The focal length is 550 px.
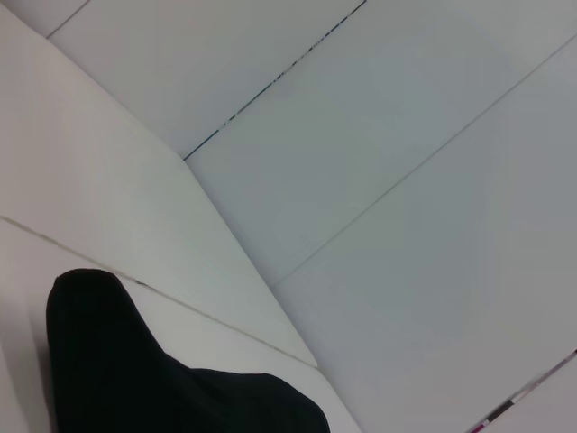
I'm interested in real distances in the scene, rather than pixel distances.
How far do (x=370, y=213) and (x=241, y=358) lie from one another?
16.64 inches

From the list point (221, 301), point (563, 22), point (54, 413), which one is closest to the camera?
point (54, 413)

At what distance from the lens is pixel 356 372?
823 mm

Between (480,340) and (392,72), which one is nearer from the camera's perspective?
(480,340)

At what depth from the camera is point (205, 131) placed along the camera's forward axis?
3.686 feet

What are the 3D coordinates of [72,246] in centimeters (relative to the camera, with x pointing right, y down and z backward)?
(-15.9, 2.0, -42.0)

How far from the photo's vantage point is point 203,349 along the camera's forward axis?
49.7 centimetres

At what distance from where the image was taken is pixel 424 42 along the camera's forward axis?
0.990 meters

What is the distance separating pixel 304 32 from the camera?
108.7 centimetres

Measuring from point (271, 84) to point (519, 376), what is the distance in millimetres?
700

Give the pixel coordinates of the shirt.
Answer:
(135, 380)

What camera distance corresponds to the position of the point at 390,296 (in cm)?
84.5

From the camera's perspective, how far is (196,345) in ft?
1.605

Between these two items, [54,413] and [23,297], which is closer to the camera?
[54,413]

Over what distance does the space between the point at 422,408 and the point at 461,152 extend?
1.307 feet

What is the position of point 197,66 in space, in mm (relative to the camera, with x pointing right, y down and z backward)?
(-156, -285, -1022)

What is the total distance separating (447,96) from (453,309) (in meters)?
0.364

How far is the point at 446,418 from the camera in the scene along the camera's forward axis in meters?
0.751
